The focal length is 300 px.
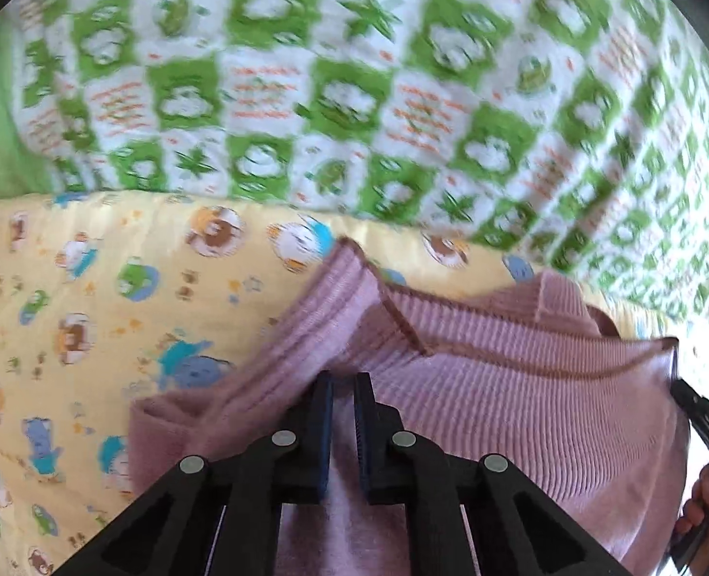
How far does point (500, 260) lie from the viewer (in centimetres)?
18.2

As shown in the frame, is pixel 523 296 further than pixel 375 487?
Yes

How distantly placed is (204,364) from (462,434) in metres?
0.12

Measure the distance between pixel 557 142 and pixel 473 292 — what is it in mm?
103

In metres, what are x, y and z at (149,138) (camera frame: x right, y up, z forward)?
(-0.115, 0.088, 0.127)

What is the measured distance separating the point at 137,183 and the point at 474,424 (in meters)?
0.24

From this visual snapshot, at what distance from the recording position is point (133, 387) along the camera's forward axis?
0.10 metres

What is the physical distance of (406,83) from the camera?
0.377ft

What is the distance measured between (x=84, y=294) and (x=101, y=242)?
1.31 inches

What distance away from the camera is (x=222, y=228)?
0.492 ft

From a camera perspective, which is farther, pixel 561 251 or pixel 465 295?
pixel 561 251

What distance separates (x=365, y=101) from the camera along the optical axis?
12.5 cm

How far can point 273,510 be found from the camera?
5.1cm

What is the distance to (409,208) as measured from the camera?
178 millimetres

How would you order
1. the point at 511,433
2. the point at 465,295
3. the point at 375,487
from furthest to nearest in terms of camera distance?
the point at 465,295, the point at 511,433, the point at 375,487

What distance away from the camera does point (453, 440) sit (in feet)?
0.37

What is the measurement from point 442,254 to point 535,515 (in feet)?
0.48

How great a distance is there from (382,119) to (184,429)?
16.4cm

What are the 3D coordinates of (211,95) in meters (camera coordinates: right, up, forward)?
(-0.068, 0.096, 0.113)

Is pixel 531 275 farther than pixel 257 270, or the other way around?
pixel 531 275

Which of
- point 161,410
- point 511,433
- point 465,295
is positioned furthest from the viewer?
point 465,295

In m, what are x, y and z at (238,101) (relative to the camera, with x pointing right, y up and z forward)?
(-0.055, 0.093, 0.119)

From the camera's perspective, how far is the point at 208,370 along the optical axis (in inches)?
4.77
